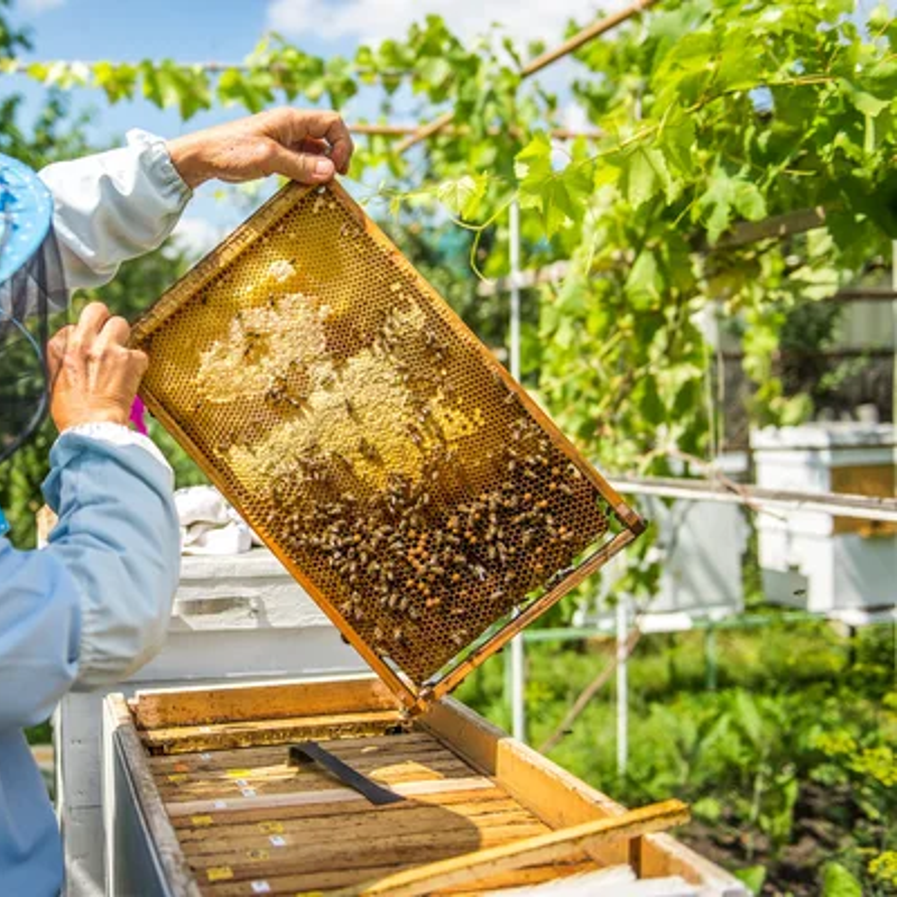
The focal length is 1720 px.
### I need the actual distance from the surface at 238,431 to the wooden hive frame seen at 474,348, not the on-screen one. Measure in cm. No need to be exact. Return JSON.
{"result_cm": 23}

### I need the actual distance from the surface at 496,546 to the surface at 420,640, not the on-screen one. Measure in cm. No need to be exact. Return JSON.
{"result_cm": 11}

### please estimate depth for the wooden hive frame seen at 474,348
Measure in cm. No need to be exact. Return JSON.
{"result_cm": 157}

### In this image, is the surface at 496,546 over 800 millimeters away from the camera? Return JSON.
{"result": true}

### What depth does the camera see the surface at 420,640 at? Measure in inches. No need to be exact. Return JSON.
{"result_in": 61}

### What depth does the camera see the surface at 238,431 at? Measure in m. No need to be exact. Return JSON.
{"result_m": 1.58}

